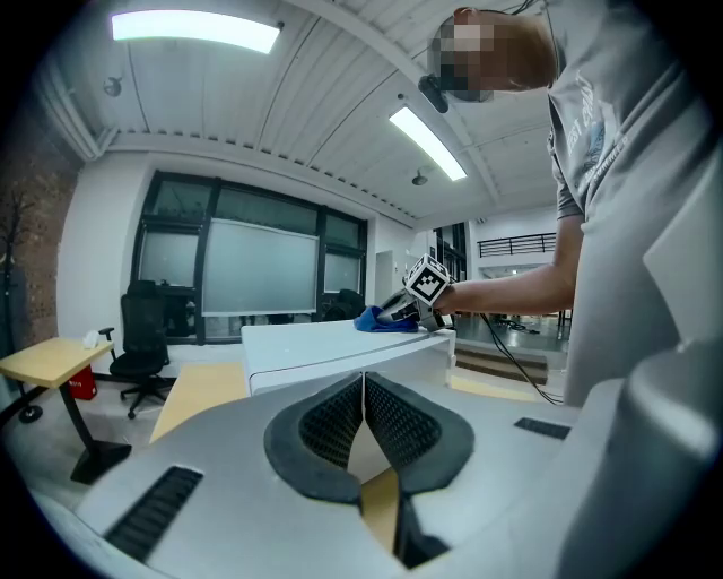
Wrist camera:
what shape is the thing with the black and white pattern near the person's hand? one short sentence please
it's shaped like a cube.

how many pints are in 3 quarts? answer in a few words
6 pints

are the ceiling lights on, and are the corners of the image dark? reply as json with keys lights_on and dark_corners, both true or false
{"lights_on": true, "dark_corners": true}

how far the spot at <338, 351> from the spot at <261, 297>
About 2.51 m, straight-line.

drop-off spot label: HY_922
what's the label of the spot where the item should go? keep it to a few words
HY_922

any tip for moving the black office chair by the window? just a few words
roll it on its wheels

